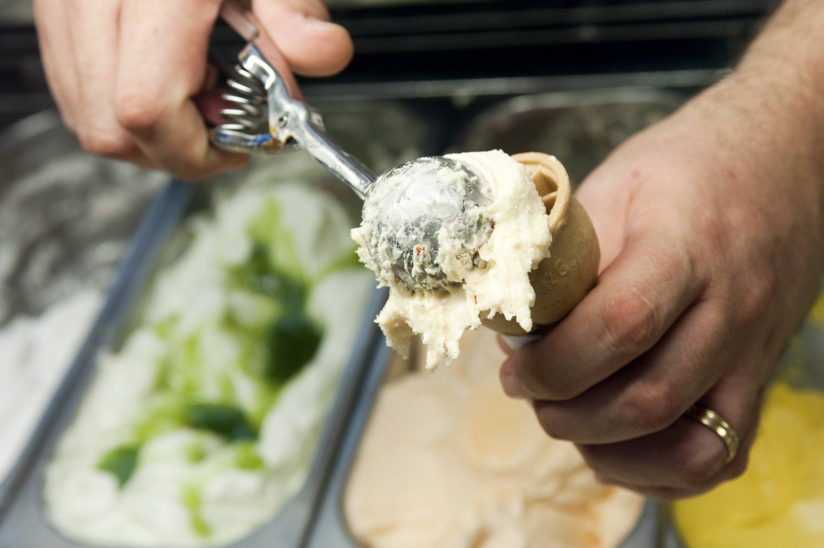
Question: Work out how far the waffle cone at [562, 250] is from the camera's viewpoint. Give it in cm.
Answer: 32.3 cm

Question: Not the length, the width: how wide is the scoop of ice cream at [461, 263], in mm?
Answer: 62 mm

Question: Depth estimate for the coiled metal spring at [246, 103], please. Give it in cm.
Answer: 42.0 cm

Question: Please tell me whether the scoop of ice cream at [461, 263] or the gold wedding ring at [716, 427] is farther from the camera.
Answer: the gold wedding ring

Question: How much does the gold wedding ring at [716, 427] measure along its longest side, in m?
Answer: 0.021 m

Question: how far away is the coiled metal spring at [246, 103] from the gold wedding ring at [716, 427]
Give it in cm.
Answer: 20.6 cm

